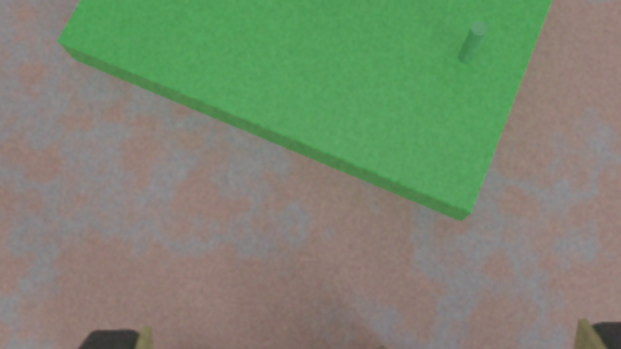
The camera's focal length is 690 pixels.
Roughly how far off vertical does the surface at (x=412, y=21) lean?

90 deg

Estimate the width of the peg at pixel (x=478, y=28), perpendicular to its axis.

0.5 centimetres

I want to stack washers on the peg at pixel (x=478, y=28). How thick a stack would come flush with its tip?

2.4 centimetres

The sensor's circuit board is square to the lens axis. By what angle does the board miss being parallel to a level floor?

13 deg

